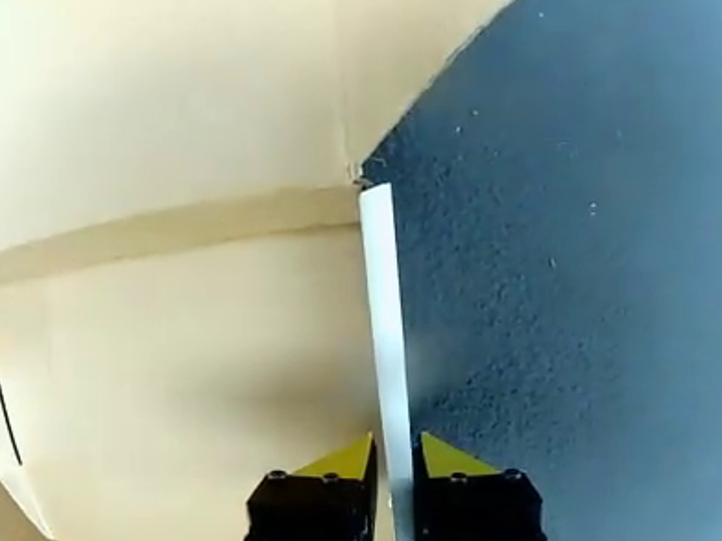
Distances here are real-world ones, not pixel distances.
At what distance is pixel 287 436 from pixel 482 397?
61 mm

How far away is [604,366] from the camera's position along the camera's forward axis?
4.08 inches

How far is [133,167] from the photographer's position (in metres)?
0.11

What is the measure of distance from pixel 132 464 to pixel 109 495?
2.9 cm

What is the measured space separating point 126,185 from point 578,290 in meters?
0.15

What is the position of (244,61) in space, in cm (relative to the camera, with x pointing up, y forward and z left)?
(6.9, 11.1, 3.9)

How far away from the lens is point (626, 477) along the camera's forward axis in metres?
0.10

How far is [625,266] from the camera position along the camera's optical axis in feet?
0.34

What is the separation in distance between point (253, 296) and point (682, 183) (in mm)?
148

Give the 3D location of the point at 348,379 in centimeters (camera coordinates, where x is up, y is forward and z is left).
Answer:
(-3.1, 11.0, 0.4)

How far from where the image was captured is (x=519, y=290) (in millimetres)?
105

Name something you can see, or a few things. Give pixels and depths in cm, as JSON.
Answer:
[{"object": "box", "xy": [174, 412], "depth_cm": 11.3}]

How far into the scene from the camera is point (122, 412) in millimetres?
116

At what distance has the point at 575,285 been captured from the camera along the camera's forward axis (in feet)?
0.34

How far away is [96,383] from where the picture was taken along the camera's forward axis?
0.12 m
